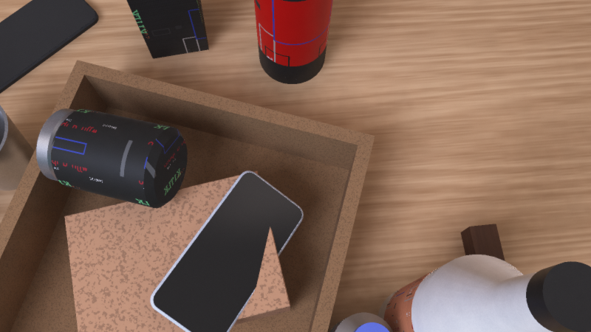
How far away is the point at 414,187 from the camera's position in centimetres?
56.3

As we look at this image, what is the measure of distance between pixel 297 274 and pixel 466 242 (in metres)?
0.171

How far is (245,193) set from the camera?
1.586 feet

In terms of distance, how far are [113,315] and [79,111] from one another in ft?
0.589

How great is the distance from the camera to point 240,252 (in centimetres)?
46.8

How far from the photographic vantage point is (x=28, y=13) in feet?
2.019

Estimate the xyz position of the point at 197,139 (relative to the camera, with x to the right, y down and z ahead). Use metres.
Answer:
(-0.106, -0.028, 0.573)

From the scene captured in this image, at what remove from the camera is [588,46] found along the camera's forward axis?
62.4 cm

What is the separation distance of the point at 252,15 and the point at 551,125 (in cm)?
36.0

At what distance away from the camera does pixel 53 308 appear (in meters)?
0.512

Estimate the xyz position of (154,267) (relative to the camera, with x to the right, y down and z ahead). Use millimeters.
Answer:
(-125, 90, 469)

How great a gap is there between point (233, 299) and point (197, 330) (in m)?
0.039

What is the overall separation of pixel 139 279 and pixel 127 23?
1.035 ft

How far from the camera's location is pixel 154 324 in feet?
1.486

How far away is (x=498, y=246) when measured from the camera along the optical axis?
51.5 cm

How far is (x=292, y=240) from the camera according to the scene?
539mm

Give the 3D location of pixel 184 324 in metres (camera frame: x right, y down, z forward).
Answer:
(-0.092, 0.131, 0.438)
